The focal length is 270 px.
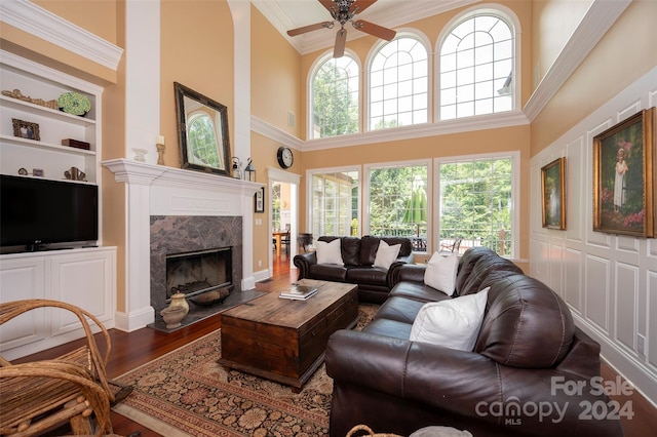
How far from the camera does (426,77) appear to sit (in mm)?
5555

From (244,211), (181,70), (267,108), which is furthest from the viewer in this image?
(267,108)

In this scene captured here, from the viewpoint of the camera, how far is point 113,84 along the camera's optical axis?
3.05 meters

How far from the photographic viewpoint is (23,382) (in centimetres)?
130

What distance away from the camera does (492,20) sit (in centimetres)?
506

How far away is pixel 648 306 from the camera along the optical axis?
1943mm

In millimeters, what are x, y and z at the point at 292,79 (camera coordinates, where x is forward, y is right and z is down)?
(6406, -863, -3295)

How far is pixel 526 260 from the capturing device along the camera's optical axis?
4.72 metres

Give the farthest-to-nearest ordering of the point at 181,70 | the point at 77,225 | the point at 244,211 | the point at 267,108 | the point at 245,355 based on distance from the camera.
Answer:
the point at 267,108 → the point at 244,211 → the point at 181,70 → the point at 77,225 → the point at 245,355

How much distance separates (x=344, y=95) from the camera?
21.0ft

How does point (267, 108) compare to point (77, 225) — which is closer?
point (77, 225)

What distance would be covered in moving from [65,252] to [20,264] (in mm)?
306

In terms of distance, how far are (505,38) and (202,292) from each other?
6.76 meters

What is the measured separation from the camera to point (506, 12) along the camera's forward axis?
4.85 meters

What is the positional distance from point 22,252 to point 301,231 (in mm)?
4722

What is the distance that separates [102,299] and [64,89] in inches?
91.8

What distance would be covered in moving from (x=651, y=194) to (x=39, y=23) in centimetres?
517

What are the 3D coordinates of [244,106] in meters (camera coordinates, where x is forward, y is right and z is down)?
(4.69, -1.45, -1.95)

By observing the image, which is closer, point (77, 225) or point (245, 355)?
point (245, 355)

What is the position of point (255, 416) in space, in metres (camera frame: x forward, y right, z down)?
(1.71, -0.46, 1.25)

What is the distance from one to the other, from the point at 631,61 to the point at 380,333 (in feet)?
9.42

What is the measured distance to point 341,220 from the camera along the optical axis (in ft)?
21.0
